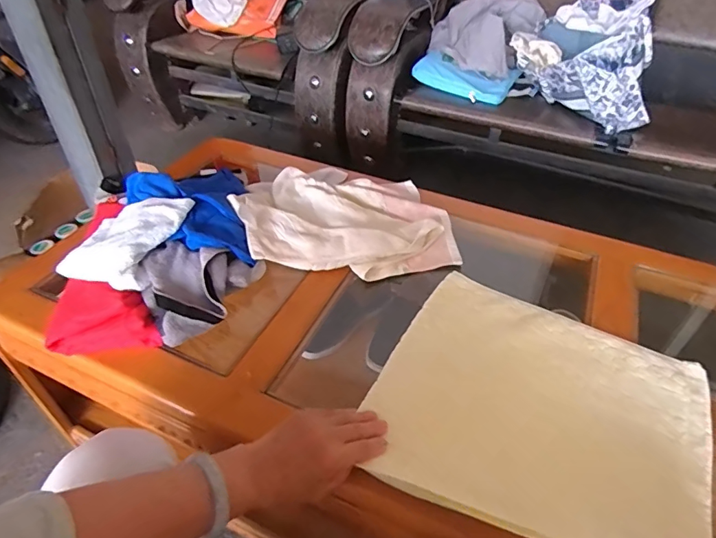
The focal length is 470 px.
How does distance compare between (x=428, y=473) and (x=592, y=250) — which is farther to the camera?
(x=592, y=250)

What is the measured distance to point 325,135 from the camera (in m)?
1.394

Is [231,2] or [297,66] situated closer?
[297,66]

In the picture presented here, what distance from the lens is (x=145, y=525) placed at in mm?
359

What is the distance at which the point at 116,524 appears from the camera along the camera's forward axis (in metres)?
0.345

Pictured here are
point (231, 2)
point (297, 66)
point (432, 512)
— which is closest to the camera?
point (432, 512)

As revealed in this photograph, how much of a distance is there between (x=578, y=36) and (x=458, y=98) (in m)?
0.327

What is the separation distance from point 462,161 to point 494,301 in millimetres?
851

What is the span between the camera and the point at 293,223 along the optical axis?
29.51 inches

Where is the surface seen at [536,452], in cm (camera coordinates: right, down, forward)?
(19.8, 20.3, 52.3)

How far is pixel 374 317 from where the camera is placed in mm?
1040

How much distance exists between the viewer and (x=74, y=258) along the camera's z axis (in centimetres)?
65.6

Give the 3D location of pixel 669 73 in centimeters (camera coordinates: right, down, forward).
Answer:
(94.8, -59.6, 139.9)

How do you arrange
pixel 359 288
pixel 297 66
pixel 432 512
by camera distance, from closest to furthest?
1. pixel 432 512
2. pixel 359 288
3. pixel 297 66

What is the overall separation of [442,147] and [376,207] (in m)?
0.664

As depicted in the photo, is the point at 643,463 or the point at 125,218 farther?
the point at 125,218

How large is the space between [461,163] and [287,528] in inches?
42.58

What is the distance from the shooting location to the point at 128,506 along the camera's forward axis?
0.357 metres

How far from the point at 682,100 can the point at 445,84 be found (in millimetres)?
778

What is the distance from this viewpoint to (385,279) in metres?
0.709

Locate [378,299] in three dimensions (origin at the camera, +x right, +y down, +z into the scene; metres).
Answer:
(0.047, 0.067, 1.036)

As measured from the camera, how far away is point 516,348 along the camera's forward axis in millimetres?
610

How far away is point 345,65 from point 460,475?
43.56 inches
